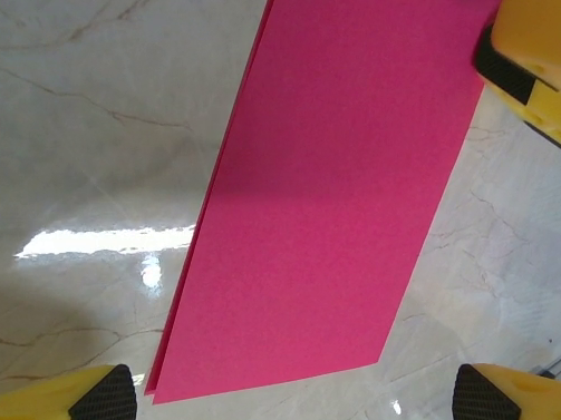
Input: Figure out the depth difference between the surface at (431, 48) and the closer surface at (303, 22)
Reply in plain English.
Output: The depth gap between the surface at (303, 22) and the farther surface at (431, 48) is 1.2 inches.
Input: Figure out the depth difference between the surface at (510, 302) and the closer surface at (367, 349)
Reply in plain English.
Output: The depth gap between the surface at (367, 349) and the farther surface at (510, 302) is 3.9 inches.
Input: Figure out the depth difference between the surface at (492, 353) and the closer surface at (81, 37)
Reply in plain English.
Output: The depth gap between the surface at (81, 37) and the farther surface at (492, 353) is 9.0 inches.
Input: Give me the range from the camera to the surface at (156, 12). Reply in plain English.
Output: In camera coordinates, the surface at (156, 12) has a depth of 3.0 inches.
Input: If I drew a straight line from the surface at (303, 22) to the surface at (492, 353), how long would it be? Reply in plain English.
Output: Taking depth into account, the surface at (303, 22) and the surface at (492, 353) are 11.3 inches apart.
